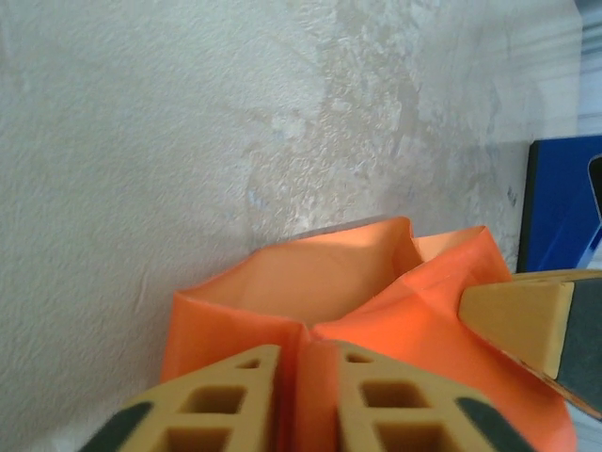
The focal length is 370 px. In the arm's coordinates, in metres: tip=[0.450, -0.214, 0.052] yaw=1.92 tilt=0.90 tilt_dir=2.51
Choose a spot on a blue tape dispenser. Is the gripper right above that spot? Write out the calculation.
Blue tape dispenser: at (560, 202)
Spot straight below the gripper: (224, 330)
Offset right in the picture ≈ 0.345 m
Offset up in the picture ≈ 0.054 m
Picture right, in the arm's axes = (cos(yaw), sin(yaw)) = (cos(1.92), sin(1.92)) = (-0.342, 0.940)
Picture up, in the arm's axes = (-sin(yaw), cos(yaw)) = (-0.940, -0.342)
Move = offset right * picture right + offset up * picture up = 0.345 * (-0.342, 0.940) + 0.054 * (-0.940, -0.342) = (-0.169, 0.306) m
New position = tip + move = (0.450, -0.214) + (-0.169, 0.306) = (0.281, 0.092) m
Distance to move = sqrt((-0.169)^2 + 0.306^2) = 0.350 m
Lined up (within 0.02 m)? 0.350 >= 0.02, so no
